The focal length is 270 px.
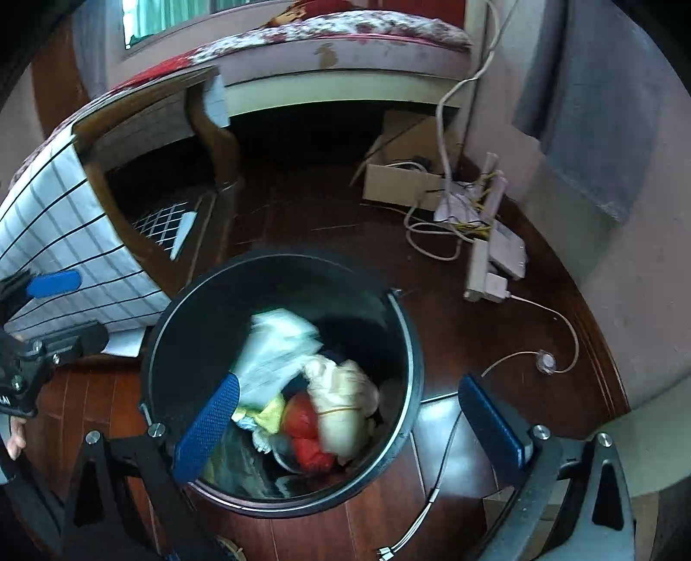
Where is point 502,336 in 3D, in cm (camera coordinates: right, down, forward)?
(31.1, 7.8, 46.2)

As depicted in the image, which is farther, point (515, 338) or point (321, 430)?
point (515, 338)

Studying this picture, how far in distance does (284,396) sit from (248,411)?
0.174 feet

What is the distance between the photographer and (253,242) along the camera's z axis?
62.6cm

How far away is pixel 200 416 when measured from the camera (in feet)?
0.25

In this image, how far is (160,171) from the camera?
600 millimetres

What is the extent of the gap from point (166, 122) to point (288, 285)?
647 mm

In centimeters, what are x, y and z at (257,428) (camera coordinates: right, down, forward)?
(-12.5, 18.2, 32.1)

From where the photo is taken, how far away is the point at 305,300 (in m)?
0.31

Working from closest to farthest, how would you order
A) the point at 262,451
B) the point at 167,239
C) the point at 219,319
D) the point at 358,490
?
the point at 358,490
the point at 219,319
the point at 262,451
the point at 167,239

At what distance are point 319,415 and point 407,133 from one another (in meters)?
0.85

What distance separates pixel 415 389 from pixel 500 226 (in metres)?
0.59

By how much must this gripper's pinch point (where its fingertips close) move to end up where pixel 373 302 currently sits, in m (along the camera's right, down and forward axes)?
(0.022, -0.032, 0.110)

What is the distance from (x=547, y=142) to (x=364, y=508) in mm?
673

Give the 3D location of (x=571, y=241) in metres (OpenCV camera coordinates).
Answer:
(0.516, -0.128, 0.440)

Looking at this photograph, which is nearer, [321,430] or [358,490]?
[358,490]

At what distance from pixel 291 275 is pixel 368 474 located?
0.21 m

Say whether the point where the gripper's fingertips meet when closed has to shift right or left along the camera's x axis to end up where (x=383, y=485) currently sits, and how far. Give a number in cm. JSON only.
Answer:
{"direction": "right", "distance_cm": 5.3}

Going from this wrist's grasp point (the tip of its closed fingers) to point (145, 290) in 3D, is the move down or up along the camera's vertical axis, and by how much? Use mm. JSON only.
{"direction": "up", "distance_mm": 44}

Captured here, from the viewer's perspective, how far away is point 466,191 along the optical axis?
0.67 meters

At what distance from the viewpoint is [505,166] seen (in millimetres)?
609

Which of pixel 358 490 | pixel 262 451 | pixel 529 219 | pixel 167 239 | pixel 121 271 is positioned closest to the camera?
pixel 358 490

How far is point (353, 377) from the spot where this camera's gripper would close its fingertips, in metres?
0.14

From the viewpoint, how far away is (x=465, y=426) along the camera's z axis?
1.218 feet

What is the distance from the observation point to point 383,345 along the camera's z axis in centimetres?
25.7

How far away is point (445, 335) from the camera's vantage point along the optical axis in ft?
1.55
